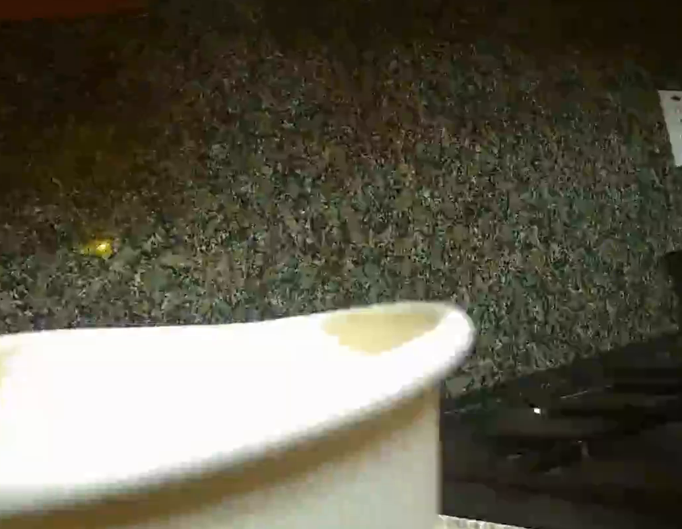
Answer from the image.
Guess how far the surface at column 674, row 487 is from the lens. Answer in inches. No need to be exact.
11 inches
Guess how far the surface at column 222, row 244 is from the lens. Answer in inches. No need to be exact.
24 inches
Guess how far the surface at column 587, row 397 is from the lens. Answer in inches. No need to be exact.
20 inches
